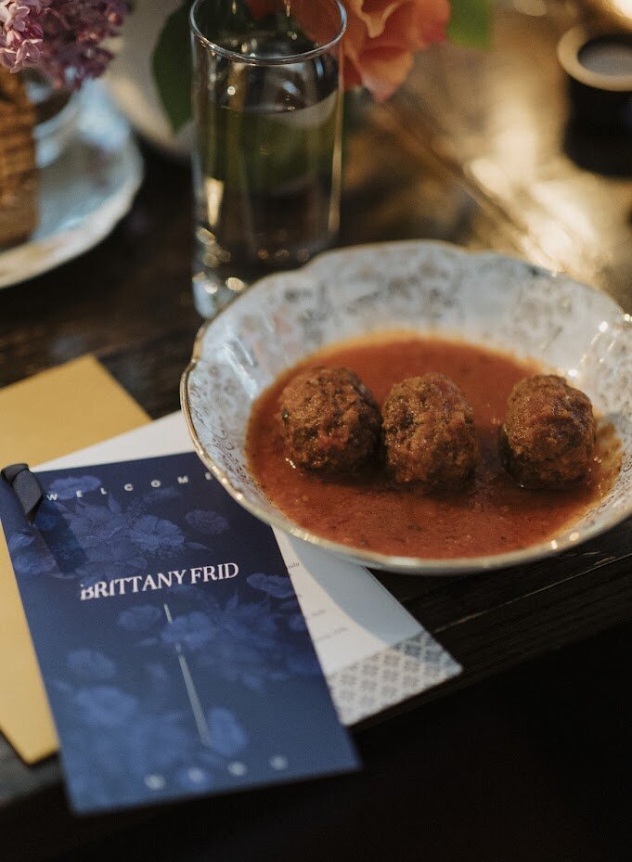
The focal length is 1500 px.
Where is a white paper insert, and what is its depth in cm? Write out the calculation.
Position in the image: (311, 568)
Edges: (113, 437), (397, 643)
Size in the image = √((397 - 113)² + (643 - 437)²) = 351 px
Real size ≈ 14.7 cm
Depth = focal length · real size / size in the image = 1500 · 14.7 / 351 = 62.8 cm
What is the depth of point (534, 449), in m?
0.639
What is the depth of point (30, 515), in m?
0.647
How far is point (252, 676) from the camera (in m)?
0.592
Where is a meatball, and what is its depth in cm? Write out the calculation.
Position in the image: (430, 432)
Edges: (416, 377), (443, 489)
Size in the image = √((443 - 416)² + (489 - 377)²) = 115 px
Real size ≈ 4.9 cm
Depth = focal length · real size / size in the image = 1500 · 4.9 / 115 = 63.9 cm
